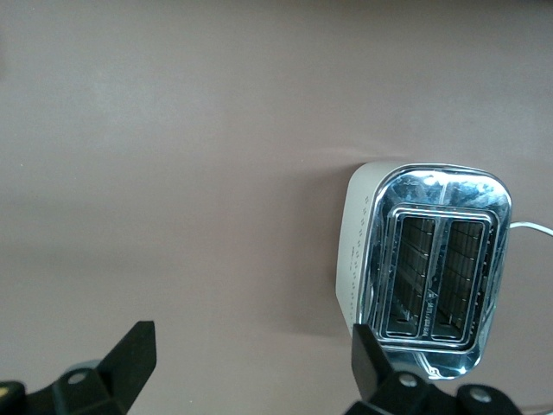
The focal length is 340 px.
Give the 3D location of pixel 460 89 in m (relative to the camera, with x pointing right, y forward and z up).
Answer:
(0.276, 0.504, 0.182)

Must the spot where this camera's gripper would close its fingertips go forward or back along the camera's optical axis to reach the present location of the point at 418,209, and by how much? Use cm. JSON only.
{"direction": "forward", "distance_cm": 18.5}

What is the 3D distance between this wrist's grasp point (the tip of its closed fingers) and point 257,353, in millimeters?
458

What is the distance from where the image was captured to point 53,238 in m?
0.552

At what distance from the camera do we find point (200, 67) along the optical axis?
0.505m

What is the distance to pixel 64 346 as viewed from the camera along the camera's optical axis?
0.583 m

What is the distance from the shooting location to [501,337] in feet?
1.860

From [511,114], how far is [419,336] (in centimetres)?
37.6

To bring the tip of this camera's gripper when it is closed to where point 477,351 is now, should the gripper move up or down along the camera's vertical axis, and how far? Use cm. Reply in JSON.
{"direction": "down", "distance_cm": 10.2}

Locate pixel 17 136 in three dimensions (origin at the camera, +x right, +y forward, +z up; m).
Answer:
(-0.414, 0.526, 0.116)

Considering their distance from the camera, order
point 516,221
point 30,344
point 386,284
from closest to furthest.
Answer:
point 386,284, point 516,221, point 30,344

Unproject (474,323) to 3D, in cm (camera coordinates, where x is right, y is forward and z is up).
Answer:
(22.0, 37.1, -12.9)

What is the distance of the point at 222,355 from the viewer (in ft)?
1.906

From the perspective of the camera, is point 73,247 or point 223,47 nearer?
point 223,47

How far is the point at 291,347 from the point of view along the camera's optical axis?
1.892 ft

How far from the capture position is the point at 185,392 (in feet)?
1.949

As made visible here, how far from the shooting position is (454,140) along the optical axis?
1.695 ft

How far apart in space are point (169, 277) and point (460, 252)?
17.14 inches

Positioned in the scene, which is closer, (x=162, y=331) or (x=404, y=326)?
(x=404, y=326)

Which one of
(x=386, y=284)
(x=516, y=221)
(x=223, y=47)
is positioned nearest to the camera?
(x=386, y=284)

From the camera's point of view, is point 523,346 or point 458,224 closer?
point 458,224

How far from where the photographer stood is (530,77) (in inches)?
19.67

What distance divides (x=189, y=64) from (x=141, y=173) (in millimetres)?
185

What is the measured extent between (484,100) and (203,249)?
0.498 m

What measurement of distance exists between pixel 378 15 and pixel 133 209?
18.99 inches

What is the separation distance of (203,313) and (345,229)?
281mm

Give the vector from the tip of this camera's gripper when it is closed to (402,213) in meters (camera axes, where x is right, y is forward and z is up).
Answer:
(0.141, 0.187, 0.055)
